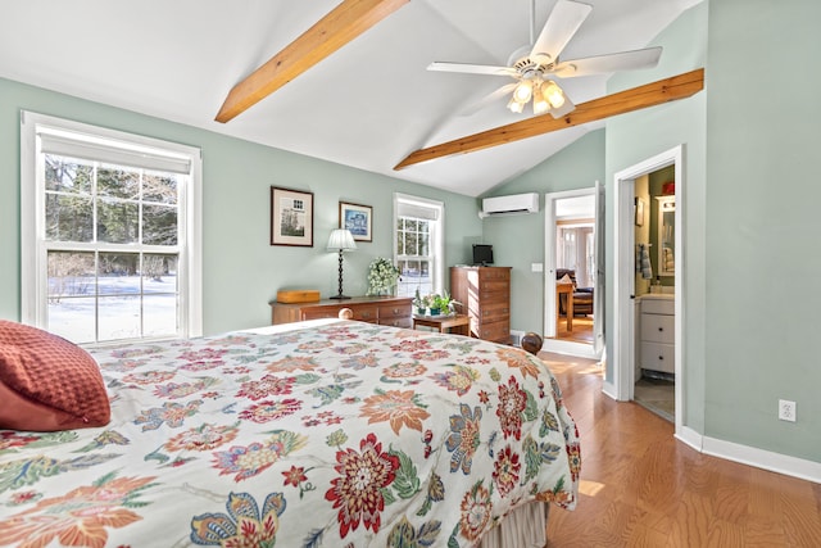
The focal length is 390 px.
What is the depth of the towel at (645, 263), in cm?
403.1
